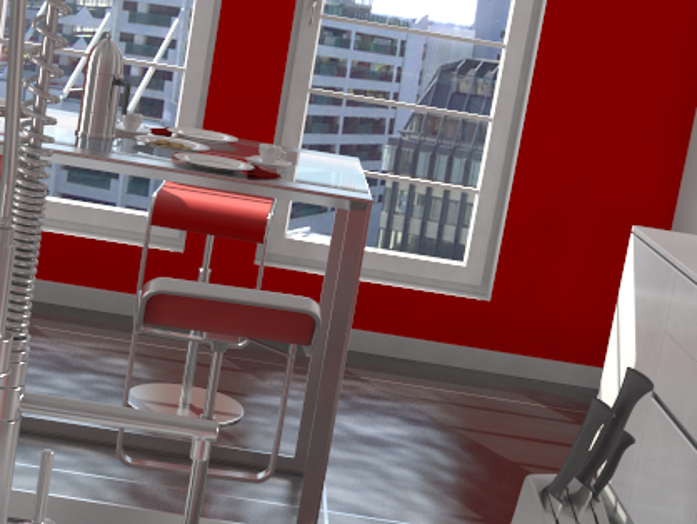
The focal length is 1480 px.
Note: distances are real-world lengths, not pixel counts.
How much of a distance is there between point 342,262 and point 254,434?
125 centimetres

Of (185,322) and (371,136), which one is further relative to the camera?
(371,136)

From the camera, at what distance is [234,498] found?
4.35 m

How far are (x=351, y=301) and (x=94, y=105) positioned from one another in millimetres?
900

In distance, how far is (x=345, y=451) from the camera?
4948mm

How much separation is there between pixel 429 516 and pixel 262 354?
5.30ft

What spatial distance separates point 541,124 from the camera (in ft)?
20.0

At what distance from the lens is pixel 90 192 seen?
620 centimetres

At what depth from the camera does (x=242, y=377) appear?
5.57 meters

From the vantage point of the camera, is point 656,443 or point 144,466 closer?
point 144,466

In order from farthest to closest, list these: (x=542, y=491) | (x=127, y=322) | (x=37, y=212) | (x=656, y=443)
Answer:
1. (x=127, y=322)
2. (x=656, y=443)
3. (x=542, y=491)
4. (x=37, y=212)

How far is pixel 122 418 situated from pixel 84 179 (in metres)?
4.94

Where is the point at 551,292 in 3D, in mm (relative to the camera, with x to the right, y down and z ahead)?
(846, 127, 6243)

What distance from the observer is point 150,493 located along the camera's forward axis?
4.28 meters

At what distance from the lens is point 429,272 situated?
6315mm

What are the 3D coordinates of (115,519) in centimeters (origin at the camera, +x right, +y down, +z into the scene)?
(-62, 69, 397)

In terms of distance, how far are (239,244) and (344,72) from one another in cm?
84

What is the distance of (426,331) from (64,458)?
2191 mm

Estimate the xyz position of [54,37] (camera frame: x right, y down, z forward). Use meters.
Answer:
(-0.26, -0.20, 1.28)

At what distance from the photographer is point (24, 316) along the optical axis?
4.39ft

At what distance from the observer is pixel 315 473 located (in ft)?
13.0

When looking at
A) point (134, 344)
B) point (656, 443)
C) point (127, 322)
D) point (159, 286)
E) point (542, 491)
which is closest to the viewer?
point (542, 491)
